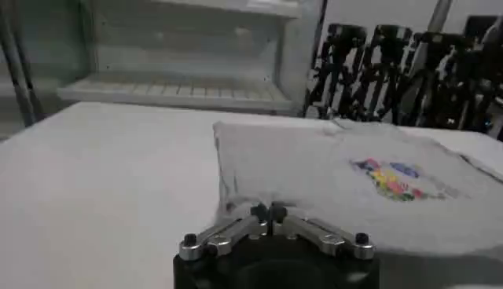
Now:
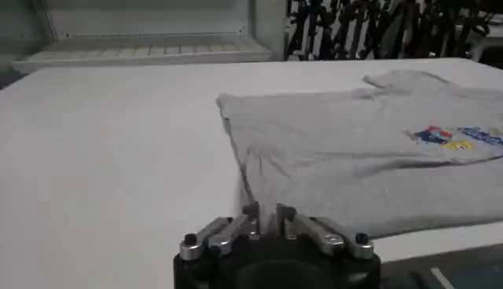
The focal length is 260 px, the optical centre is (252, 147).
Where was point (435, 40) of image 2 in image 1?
[454, 108]
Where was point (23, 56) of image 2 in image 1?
[65, 83]
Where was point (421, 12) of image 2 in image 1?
[441, 80]
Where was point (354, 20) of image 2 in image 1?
[374, 82]
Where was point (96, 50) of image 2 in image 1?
[130, 84]
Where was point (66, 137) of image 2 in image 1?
[89, 175]
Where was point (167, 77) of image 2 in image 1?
[190, 122]
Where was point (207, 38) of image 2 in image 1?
[233, 83]
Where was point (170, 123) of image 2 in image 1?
[186, 173]
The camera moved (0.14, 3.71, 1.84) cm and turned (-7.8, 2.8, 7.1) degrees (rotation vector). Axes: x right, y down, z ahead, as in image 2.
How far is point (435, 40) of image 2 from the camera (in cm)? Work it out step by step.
In image 1: (454, 108)
Lens distortion: small
Corrected for the turn = (454, 108) rotated by (7.8, -2.8, -7.1) degrees = (433, 49)
Shift in y = 49 - 40 = 9 px, too small to triangulate
Estimated depth ≈ 139.1 cm
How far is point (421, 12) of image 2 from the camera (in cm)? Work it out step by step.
In image 1: (441, 80)
Lens distortion: small
Corrected for the turn = (441, 80) rotated by (7.8, -2.8, -7.1) degrees = (419, 21)
Shift in y = 21 - 12 = 9 px, too small to triangulate
Estimated depth ≈ 132.5 cm
